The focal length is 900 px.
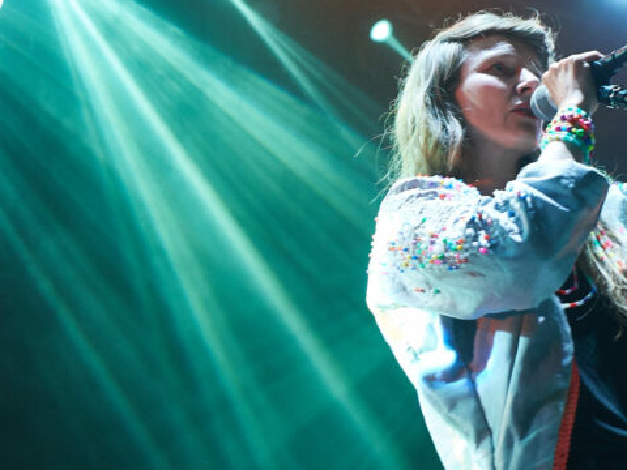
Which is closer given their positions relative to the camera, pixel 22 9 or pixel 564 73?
pixel 564 73

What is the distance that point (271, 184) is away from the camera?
19.7 ft

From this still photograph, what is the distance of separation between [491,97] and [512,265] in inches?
23.8

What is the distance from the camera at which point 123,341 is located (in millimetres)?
5278

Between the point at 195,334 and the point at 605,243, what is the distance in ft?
12.9

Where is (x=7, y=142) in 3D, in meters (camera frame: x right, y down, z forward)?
(-1.83, -0.55, 5.30)

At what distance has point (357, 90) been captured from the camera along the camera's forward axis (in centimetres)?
654

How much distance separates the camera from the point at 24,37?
5.43 m

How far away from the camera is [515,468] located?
147cm

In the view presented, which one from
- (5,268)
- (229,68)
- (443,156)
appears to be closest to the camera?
(443,156)

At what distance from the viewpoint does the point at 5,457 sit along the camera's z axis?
15.7 feet

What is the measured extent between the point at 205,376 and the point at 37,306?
1068 millimetres

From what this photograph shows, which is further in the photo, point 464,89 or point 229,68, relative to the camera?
point 229,68

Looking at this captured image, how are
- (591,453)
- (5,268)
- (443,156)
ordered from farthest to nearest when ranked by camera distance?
(5,268)
(443,156)
(591,453)

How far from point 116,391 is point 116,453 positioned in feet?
1.13

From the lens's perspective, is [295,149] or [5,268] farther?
[295,149]

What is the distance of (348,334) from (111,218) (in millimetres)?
1708

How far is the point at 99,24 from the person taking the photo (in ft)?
18.9

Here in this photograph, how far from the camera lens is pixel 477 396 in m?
1.61

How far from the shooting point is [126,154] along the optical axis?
5608 millimetres

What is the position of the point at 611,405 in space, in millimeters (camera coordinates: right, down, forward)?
(504, 286, 1548)

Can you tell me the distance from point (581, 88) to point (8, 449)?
4.04 m

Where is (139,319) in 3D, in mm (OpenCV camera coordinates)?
(-1039, 497, 5362)
